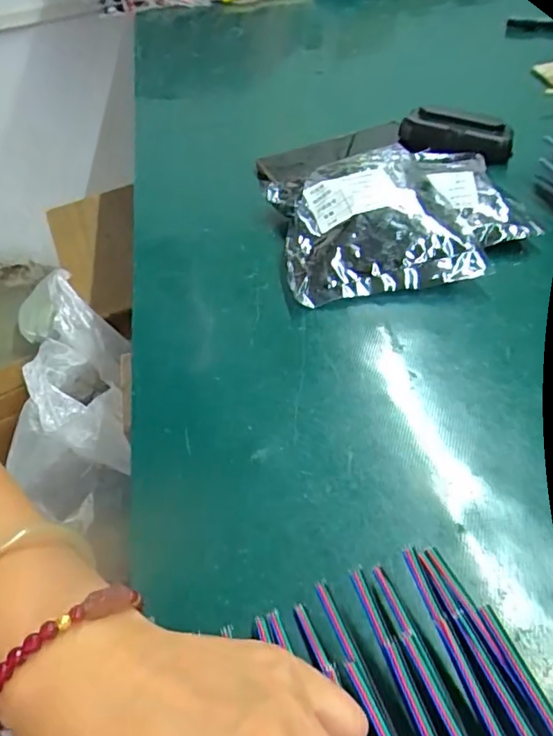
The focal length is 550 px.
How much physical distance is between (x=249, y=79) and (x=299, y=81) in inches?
4.68

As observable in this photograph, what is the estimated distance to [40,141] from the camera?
1.39 m

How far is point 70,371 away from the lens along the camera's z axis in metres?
0.59

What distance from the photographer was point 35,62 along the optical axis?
1218 millimetres

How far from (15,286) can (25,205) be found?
0.26 metres

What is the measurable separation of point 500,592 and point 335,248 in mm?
262

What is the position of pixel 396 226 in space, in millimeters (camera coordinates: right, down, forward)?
(90, -107, 416)

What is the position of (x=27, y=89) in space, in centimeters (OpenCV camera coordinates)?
(-57.6, -64.6, 127.9)

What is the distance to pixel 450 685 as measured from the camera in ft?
0.75

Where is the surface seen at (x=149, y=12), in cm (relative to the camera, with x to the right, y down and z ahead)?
(-23.3, -65.2, 101.2)

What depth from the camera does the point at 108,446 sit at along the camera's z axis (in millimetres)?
465

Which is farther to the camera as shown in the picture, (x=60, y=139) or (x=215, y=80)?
(x=60, y=139)

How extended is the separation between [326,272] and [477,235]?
11.9 centimetres

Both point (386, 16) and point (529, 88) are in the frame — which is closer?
point (386, 16)

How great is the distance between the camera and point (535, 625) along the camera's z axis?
0.24 m

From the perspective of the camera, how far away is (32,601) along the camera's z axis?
0.647ft

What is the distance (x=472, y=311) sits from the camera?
38.2 cm

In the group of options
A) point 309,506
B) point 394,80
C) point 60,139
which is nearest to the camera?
point 309,506

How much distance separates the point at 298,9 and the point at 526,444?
97.6cm

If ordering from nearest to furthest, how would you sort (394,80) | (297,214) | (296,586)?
1. (296,586)
2. (297,214)
3. (394,80)

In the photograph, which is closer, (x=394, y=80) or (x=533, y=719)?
(x=533, y=719)

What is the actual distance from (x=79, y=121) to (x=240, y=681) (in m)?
1.42

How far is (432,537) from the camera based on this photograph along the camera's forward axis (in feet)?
0.90
